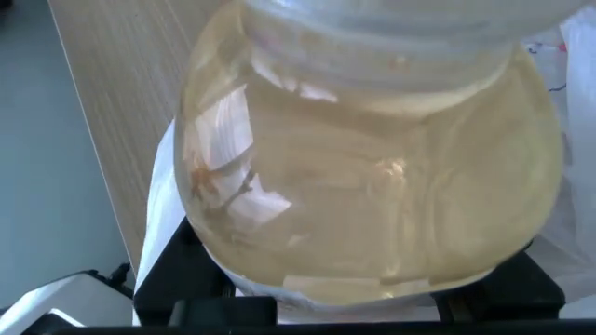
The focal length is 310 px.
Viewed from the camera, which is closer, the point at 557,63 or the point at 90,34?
the point at 557,63

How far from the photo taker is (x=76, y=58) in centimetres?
34.6

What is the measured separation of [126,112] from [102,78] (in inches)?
2.28

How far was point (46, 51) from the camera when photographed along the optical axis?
4.058 ft

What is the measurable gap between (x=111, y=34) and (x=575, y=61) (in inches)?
17.52

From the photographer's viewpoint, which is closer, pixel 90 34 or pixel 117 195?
pixel 117 195

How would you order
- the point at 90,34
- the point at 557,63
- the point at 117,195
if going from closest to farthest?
1. the point at 557,63
2. the point at 117,195
3. the point at 90,34

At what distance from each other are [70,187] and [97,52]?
852mm

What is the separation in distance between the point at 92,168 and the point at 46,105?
351mm

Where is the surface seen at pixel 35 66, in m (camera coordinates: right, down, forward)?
(-1.032, -0.390, 1.206)

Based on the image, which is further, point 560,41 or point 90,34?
point 90,34

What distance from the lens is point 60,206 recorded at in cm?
97.5

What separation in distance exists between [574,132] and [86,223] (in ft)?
3.773

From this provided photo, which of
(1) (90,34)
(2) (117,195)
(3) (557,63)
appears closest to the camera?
(3) (557,63)

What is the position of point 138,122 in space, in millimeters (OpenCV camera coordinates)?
(-159, -43, 307)

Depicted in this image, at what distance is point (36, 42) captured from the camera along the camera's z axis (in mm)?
1259

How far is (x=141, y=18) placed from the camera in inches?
14.77

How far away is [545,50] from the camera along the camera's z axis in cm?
20.8

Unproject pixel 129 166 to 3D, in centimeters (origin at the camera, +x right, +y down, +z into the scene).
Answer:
(-15.5, 0.1, 28.5)

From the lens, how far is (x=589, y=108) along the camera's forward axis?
0.199 m

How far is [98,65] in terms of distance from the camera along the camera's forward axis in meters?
0.341

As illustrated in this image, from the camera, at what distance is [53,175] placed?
1.018 meters

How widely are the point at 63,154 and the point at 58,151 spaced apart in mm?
25
